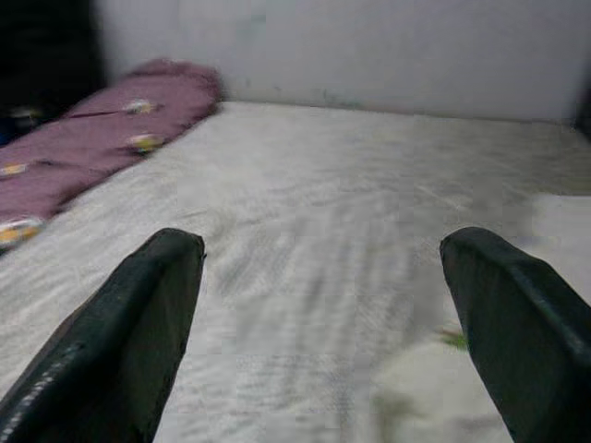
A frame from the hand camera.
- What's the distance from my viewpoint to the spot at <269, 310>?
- 56.9 cm
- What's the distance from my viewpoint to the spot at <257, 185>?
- 89.8 cm
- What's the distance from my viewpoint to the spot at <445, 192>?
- 86.0 cm
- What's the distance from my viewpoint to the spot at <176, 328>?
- 8.2 cm
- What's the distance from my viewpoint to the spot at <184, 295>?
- 8.8 cm
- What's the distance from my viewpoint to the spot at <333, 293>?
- 59.8 cm
